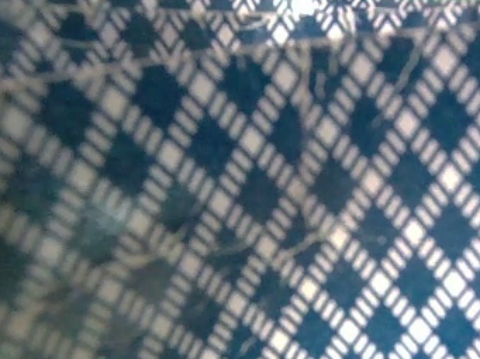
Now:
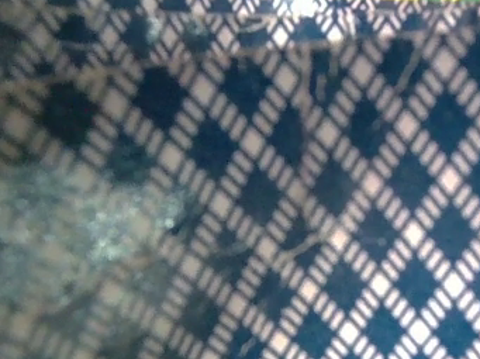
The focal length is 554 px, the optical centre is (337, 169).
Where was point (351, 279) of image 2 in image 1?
moved
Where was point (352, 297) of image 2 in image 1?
moved
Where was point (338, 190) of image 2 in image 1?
moved
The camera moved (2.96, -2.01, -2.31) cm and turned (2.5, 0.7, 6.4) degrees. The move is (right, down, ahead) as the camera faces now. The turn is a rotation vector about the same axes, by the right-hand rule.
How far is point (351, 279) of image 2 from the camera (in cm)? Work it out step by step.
Same point in image 1: it moved, so can't triangulate
Depth by eye ≈ 4.1 cm
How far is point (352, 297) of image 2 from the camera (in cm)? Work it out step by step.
Same point in image 1: it moved, so can't triangulate
Depth by eye ≈ 4.1 cm
